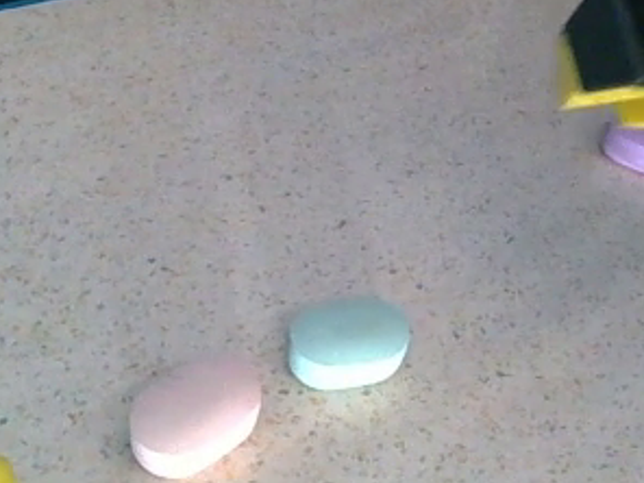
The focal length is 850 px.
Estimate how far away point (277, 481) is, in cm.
37.1
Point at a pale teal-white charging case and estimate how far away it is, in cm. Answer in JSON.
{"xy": [351, 342], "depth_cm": 40.4}
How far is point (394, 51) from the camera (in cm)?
64.0
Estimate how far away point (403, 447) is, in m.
0.397
